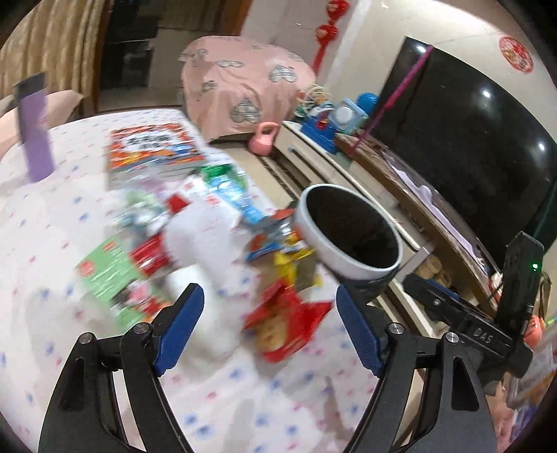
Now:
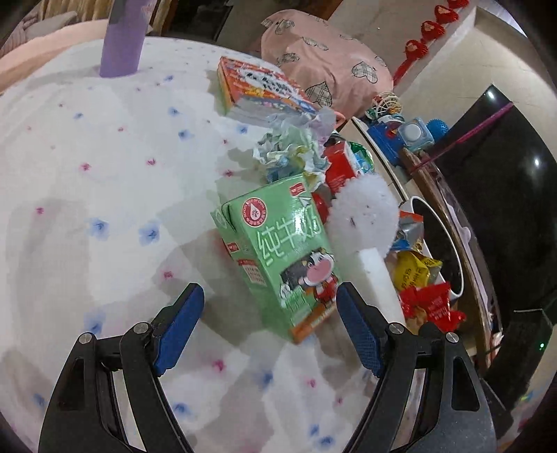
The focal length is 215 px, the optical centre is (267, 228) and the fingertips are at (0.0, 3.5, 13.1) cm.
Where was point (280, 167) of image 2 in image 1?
[125, 226]
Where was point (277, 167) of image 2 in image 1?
[124, 226]
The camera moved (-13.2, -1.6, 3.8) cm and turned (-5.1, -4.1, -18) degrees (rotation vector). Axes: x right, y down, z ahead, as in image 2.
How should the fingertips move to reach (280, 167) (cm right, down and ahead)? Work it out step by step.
Match in image 1: (125, 226)
Lens distortion: too large to triangulate
Depth by eye: about 16.5 cm
Right of the camera = (x - centre x) * depth / focal length = (280 - 267) * 16.5 / 215 = 1.0 cm
Down from the camera = (y - centre y) * depth / focal length = (167 - 228) * 16.5 / 215 = -4.7 cm
Offset = (right, down, depth) - fingertips = (1.0, -4.7, 16.5) - (0.0, 3.5, 13.1) = (1.0, -8.2, 3.4) cm
Between the fingers? no
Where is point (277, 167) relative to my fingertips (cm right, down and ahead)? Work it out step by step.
Match in image 1: (124, 226)
Lens distortion: too large to triangulate
Depth by eye: about 16.6 cm
Right of the camera: about 0.8 cm
Down from the camera: about -4.9 cm
Offset = (right, down, depth) - fingertips = (0.8, -4.9, 16.6) - (0.0, 3.5, 13.1) = (0.8, -8.4, 3.5) cm
Between the fingers? no
